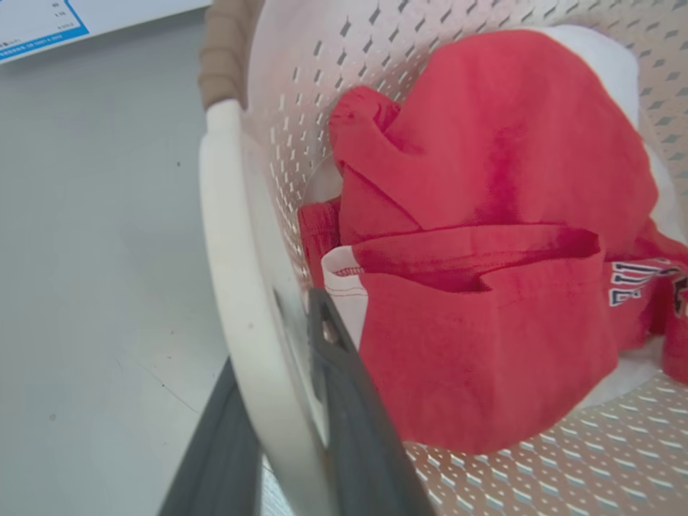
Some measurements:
[request] More than 0.3 m between the camera and the spot at (313,120)? (Y/N)
[reply] N
[request] distance from camera to the spot at (647,20)? Tell me briefly.
[reply] 0.192 m or so.
[request] the depth at the spot at (57,369)? Answer in a sentence.
[reply] The depth is 0.205 m.
[request] depth check: the spot at (47,193) beyond the spot at (520,373)? (Y/N)
[reply] Y
[request] Give me the range from the camera to the spot at (69,245). Answer in a sentence.
[reply] It's about 0.214 m away.
[request] Less than 0.1 m between the lens and the spot at (156,21)? (Y/N)
[reply] N
[request] what's the real distance the spot at (47,193) to the spot at (69,245)
Tell me briefly.
[reply] Straight line: 0.040 m.
